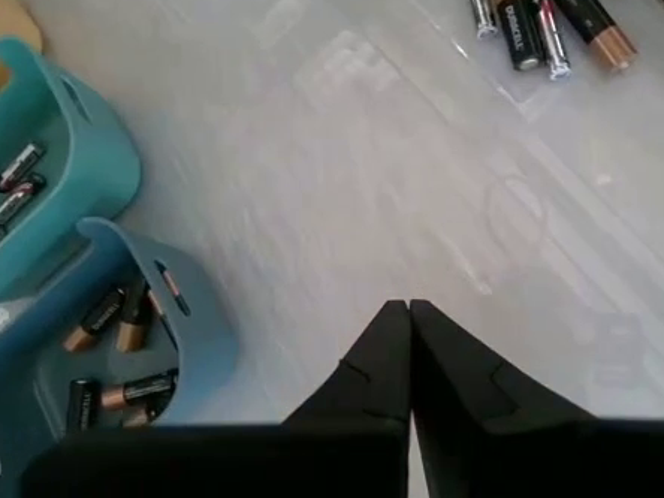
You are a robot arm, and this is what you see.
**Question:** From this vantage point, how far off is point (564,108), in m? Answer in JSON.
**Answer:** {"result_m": 0.22}

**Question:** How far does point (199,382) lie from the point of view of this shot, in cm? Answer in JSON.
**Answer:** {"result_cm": 22}

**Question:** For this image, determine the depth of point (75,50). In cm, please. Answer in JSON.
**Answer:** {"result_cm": 33}

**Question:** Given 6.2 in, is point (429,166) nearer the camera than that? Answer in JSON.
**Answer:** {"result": false}

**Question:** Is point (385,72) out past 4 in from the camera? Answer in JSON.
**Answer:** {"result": true}

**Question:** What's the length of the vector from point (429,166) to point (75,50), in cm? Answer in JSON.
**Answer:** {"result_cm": 26}

